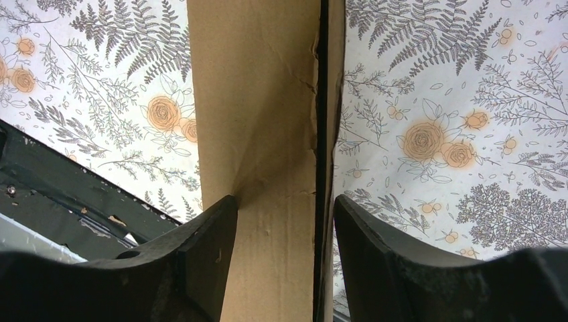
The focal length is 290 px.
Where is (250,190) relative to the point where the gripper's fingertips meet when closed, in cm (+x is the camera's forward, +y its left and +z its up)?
(0.0, 1.8, 0.5)

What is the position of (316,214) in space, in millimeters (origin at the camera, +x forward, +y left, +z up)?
(147, -15, -25)

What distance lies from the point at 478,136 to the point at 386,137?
94 mm

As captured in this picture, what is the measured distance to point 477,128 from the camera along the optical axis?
11.78 inches

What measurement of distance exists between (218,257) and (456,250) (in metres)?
0.326

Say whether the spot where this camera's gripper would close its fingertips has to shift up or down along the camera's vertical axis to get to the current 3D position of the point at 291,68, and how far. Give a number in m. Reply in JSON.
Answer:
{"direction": "up", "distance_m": 0.061}

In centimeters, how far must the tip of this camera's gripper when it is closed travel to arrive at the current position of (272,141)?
3.1

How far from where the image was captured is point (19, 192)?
0.375 meters

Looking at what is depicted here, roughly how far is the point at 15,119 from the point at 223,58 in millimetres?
375

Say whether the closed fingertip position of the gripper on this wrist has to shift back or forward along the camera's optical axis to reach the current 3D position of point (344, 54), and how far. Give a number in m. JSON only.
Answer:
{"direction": "forward", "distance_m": 0.145}

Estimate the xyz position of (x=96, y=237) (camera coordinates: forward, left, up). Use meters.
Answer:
(0.380, 0.252, -0.097)

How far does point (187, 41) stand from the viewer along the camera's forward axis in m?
0.308

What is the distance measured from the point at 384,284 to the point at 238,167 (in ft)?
0.309

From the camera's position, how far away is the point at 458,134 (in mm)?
303

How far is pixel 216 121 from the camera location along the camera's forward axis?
143mm

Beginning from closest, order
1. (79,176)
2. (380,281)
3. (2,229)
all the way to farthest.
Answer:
(380,281)
(79,176)
(2,229)

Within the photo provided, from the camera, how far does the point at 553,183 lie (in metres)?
0.305

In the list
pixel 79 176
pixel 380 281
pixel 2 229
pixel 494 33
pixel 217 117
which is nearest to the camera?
pixel 380 281

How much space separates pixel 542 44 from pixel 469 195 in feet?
0.527

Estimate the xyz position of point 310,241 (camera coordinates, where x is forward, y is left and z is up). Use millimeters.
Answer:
(151, -12, -40)

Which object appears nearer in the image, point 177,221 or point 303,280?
point 303,280

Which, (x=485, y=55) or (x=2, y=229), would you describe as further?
(x=2, y=229)

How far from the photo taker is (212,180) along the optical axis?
0.498 feet

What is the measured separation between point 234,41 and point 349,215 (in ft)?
0.300

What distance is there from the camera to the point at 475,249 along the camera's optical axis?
0.333 metres

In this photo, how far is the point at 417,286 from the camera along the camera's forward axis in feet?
0.178
